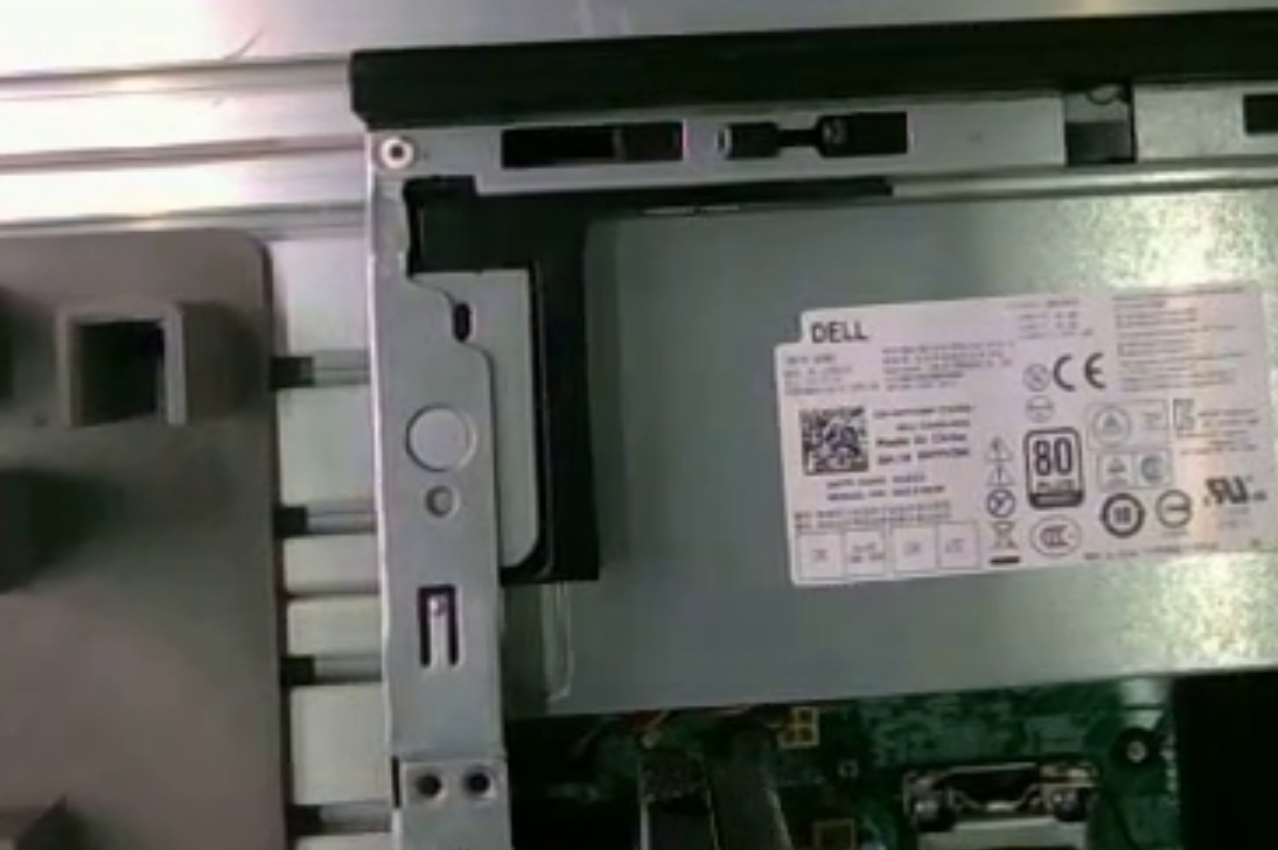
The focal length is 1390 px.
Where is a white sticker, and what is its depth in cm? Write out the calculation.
Position in the image: (1027, 431)
Edges: (781, 451), (1270, 415)
Size in the image = sqrt((1270 - 781)**2 + (451 - 415)**2) = 490 px
Real size ~ 7.7 cm
Distance = focal length * real size / size in the image = 1390 * 7.7 / 490 = 21.8 cm
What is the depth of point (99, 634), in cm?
36.1
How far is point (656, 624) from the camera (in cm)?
21.2
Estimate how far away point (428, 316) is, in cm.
19.9
